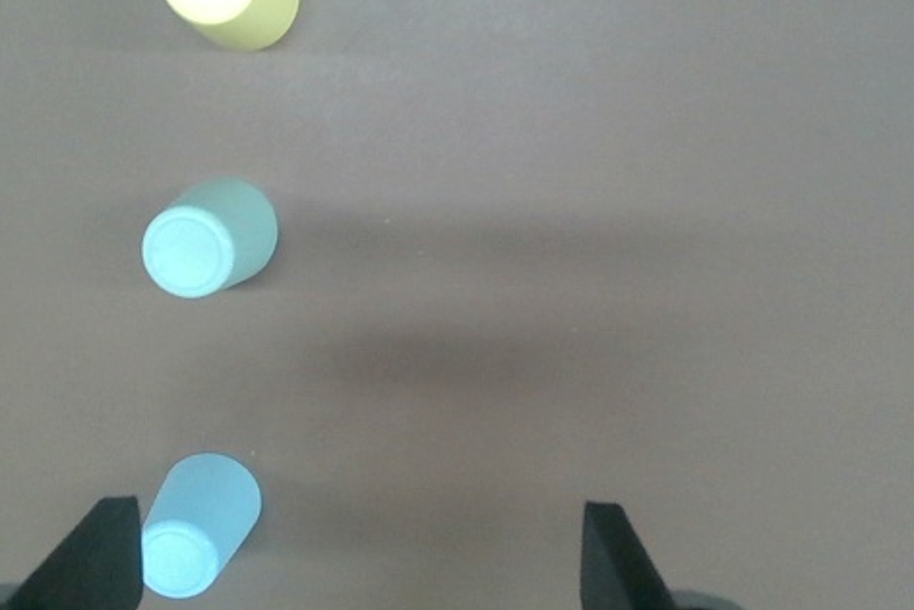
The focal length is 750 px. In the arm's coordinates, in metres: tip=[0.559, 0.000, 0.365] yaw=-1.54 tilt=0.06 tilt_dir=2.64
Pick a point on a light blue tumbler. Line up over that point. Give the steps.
Light blue tumbler: at (206, 510)
Going straight down, the gripper lands at: (413, 245)
Gap right in the image ≈ -0.142 m
Gap up in the image ≈ -0.170 m
Image right, in the arm's axes = (cos(yaw), sin(yaw)) = (cos(-1.54), sin(-1.54)) = (0.031, -1.000)
Image up, in the arm's axes = (-sin(yaw), cos(yaw)) = (1.000, 0.031)
Move = gap right × image right + gap up × image up = -0.142 × (0.031, -1.000) + (-0.170) × (1.000, 0.031) = (-0.174, 0.137) m
Target = tip + move = (0.559, 0.000) + (-0.174, 0.137) = (0.385, 0.137) m
Distance to move = √((-0.174)² + 0.137²) = 0.221 m
Lined up already (within 0.02 m)? 0.221 ≥ 0.02, so no
